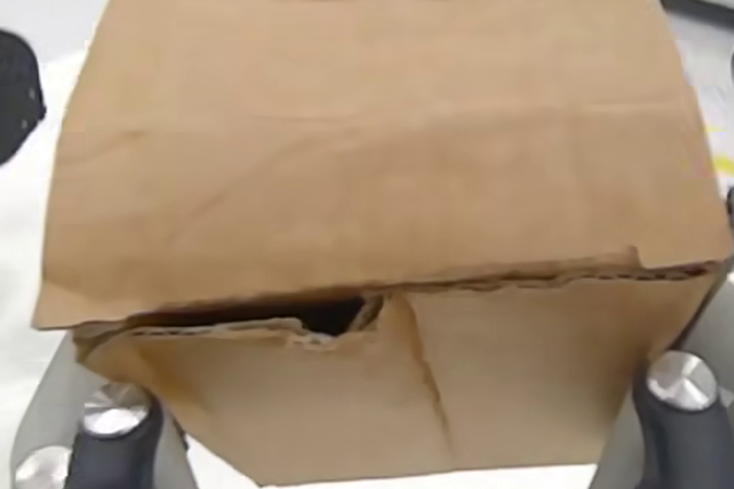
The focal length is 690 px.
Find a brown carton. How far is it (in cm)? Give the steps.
Position in the image: (384, 191)
Edges: (46, 230), (708, 152)
Span in pixels = √((708 - 46)² + (230 - 152)²) = 667 px
Real span ≈ 8.1 cm
Depth = focal length · real span / span in pixels = 690 · 8.1 / 667 = 8.4 cm
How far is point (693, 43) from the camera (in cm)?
272.2
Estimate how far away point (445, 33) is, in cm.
9.4
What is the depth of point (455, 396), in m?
0.10
